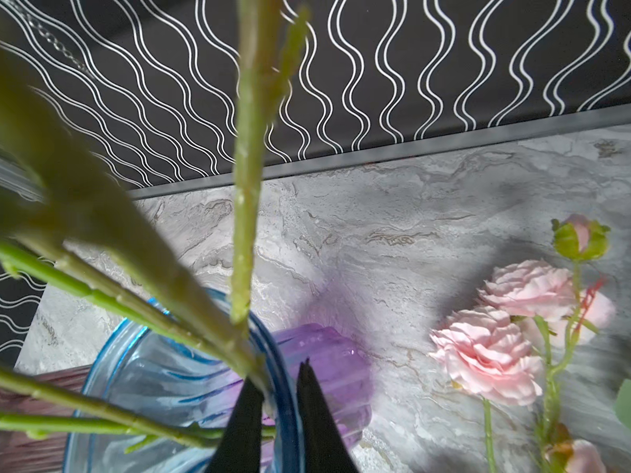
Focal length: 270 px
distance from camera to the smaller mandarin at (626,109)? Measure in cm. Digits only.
not in this picture
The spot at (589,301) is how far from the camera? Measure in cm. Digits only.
21.2
